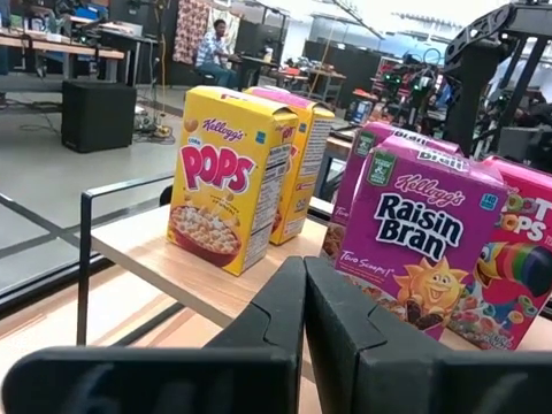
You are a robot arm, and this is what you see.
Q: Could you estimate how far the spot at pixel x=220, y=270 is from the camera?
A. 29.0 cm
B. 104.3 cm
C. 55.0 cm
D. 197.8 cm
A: A.
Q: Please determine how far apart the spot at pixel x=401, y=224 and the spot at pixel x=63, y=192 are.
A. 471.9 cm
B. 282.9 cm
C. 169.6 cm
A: B.
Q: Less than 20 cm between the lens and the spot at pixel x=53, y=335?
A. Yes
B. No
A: B.
